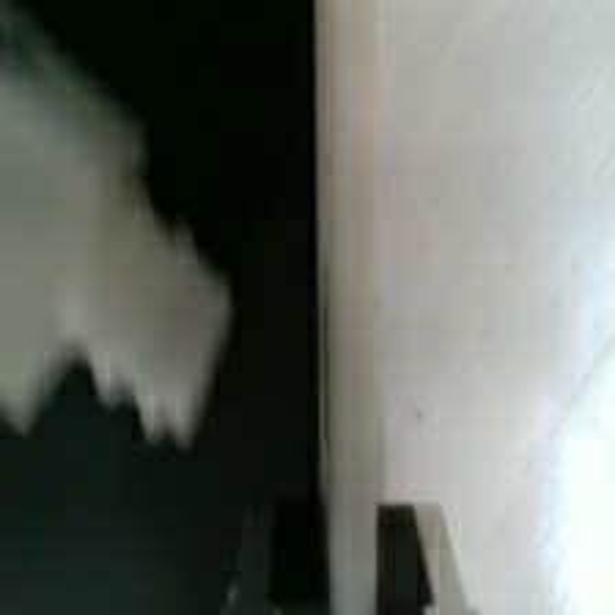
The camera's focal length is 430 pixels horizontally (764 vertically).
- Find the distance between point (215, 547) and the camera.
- That's 0.134 m.
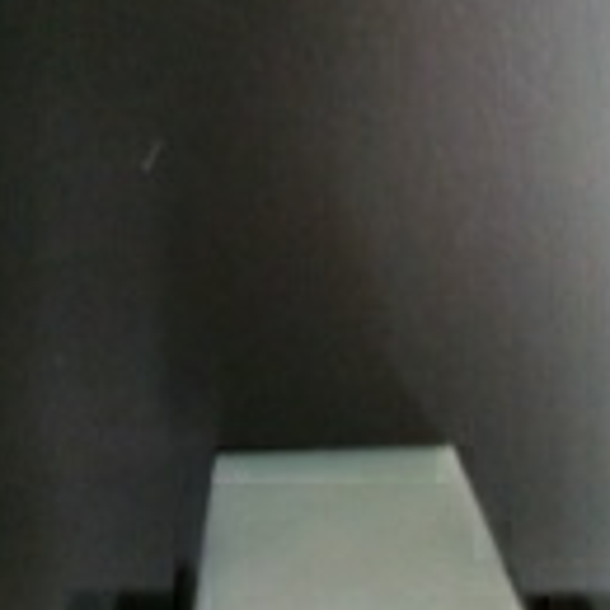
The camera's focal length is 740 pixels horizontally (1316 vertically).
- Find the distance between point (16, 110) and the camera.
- That's 0.090 m.
